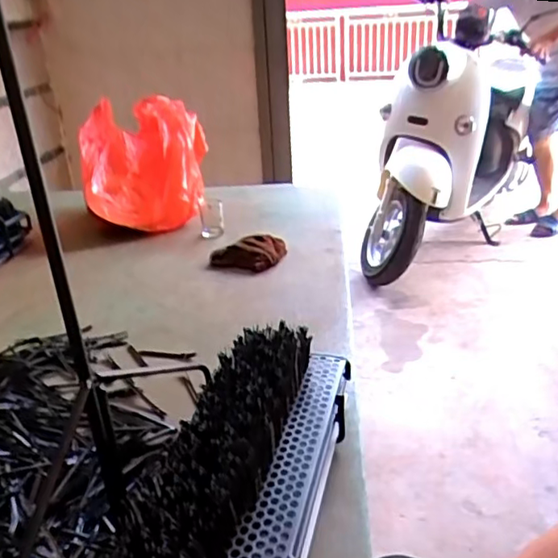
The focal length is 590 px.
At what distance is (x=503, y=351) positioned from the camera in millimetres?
1841

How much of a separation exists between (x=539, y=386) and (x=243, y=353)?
1290 millimetres

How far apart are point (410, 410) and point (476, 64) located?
1.606m

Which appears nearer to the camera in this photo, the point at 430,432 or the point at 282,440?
the point at 282,440

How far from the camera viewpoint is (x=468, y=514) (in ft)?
4.202

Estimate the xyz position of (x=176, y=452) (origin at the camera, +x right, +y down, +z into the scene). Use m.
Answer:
(-0.091, 0.154, 0.526)

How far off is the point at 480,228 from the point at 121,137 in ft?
6.202

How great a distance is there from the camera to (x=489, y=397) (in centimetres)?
163.3

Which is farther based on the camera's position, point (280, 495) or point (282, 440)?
point (282, 440)

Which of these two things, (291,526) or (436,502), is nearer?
(291,526)

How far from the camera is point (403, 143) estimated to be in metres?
2.056

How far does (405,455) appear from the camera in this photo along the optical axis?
144.0 centimetres

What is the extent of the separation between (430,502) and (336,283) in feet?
1.976

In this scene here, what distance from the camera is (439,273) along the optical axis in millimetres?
2254

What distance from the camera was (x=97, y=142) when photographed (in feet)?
4.229

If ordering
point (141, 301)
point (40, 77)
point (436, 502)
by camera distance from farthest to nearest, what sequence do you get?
point (40, 77)
point (436, 502)
point (141, 301)

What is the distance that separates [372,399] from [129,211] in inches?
32.55

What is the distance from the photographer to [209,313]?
0.970m

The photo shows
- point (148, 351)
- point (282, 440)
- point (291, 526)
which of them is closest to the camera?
point (291, 526)

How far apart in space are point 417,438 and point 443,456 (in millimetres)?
76

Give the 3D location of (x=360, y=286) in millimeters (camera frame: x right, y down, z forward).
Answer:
(300, 28, 2180)

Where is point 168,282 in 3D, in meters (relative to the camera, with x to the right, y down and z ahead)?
(-0.202, 0.007, 1.092)

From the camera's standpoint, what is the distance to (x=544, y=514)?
4.138ft
